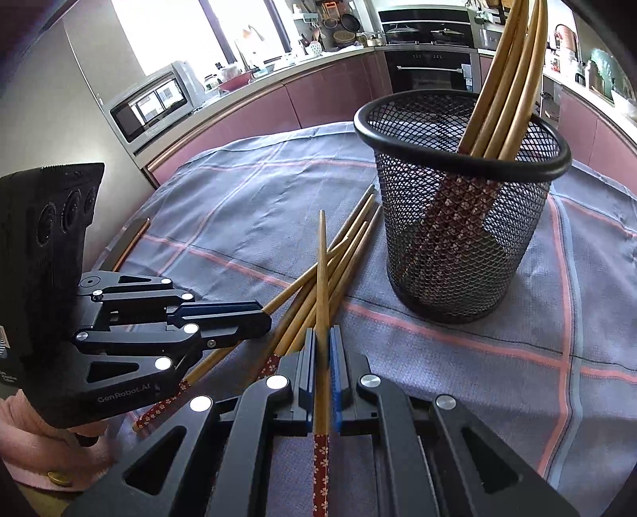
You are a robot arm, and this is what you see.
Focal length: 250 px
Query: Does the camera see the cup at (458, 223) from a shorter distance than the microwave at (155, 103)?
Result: Yes
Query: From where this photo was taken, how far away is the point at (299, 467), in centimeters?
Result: Roughly 9cm
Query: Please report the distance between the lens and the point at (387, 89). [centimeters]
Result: Roughly 168cm
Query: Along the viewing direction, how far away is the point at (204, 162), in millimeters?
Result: Roughly 374mm
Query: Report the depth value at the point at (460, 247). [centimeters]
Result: Roughly 8cm
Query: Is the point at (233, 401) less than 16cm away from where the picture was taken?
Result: Yes
